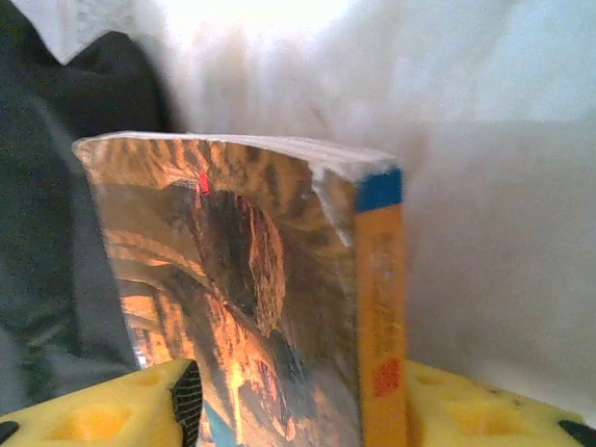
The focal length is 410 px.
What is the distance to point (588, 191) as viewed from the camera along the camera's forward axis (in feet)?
0.26

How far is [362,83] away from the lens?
0.12 meters

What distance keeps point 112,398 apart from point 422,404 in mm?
54

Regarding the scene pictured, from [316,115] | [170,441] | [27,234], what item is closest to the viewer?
[170,441]

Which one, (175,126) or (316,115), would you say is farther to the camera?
(175,126)

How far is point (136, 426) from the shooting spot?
0.06 meters

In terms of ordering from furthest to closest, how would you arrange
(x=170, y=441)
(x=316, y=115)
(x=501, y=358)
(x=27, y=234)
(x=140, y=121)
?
(x=140, y=121)
(x=27, y=234)
(x=316, y=115)
(x=501, y=358)
(x=170, y=441)

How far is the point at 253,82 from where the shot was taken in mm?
164

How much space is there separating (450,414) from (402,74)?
8.1 cm

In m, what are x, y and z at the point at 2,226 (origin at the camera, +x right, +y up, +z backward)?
(-0.132, -0.001, -0.177)

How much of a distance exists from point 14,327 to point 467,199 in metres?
0.20

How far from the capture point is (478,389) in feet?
0.24

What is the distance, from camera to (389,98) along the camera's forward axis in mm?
113

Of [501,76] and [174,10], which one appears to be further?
[174,10]

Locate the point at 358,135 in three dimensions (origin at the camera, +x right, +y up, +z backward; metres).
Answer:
(0.018, 0.027, -0.124)

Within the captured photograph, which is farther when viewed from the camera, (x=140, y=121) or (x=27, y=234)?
(x=140, y=121)

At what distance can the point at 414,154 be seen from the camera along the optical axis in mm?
110

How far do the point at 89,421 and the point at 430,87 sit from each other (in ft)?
0.34

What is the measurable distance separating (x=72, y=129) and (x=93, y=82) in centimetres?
3.2

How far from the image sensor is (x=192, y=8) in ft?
0.64

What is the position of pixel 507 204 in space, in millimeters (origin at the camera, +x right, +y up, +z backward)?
(47, 4, -92)

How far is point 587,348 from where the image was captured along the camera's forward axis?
3.33 inches

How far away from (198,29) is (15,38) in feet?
0.28
